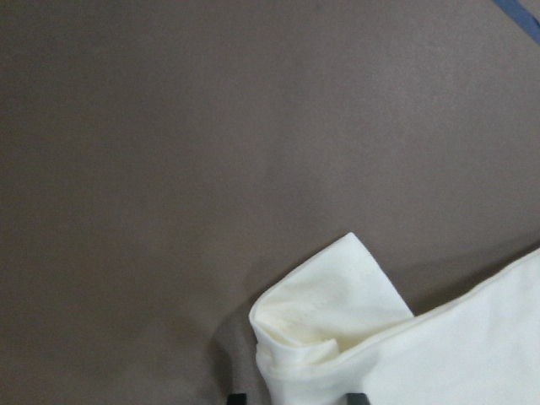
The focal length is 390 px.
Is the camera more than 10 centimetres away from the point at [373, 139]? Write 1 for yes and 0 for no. 1
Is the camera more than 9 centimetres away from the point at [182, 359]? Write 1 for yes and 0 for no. 1
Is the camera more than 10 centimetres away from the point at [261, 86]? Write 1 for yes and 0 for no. 1
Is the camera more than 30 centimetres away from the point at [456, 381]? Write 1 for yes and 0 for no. 0
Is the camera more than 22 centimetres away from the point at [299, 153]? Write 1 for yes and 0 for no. 0
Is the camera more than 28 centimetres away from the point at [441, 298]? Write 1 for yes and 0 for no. 0
